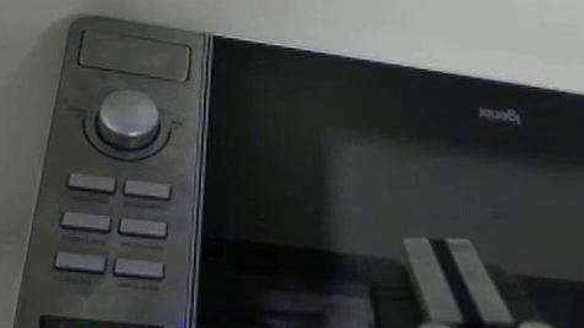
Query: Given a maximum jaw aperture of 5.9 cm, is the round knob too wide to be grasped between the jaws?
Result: No
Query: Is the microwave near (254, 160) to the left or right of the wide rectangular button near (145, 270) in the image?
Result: right
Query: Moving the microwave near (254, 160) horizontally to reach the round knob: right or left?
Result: left
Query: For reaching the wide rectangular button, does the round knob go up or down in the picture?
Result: down
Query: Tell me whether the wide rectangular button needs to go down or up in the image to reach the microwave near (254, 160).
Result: up
